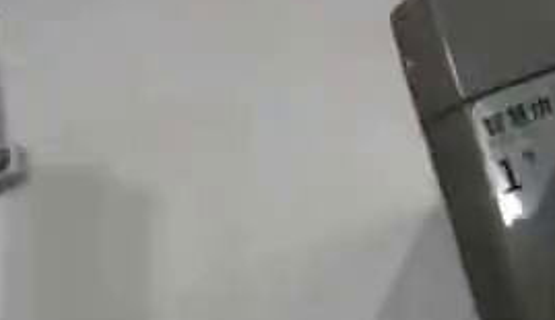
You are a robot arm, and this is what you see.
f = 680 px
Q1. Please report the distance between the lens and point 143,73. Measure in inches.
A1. 68 inches

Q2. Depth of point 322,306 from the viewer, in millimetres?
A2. 1447 millimetres

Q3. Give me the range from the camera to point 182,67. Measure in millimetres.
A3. 1706 millimetres

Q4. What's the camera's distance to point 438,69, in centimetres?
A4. 67 centimetres

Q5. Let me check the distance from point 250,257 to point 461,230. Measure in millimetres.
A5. 919 millimetres

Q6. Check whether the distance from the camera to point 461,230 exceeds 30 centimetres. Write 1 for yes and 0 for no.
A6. 1

